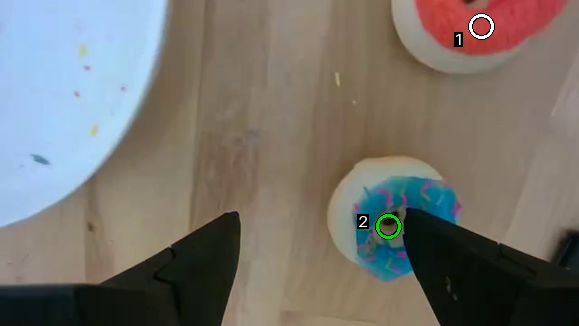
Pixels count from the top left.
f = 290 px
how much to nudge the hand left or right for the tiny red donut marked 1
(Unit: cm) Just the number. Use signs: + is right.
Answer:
5.4
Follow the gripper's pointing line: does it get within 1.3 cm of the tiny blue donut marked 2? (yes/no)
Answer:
No
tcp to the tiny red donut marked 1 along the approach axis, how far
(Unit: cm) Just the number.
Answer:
1.2
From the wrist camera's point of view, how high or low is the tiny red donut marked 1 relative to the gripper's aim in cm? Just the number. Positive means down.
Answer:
-6.6
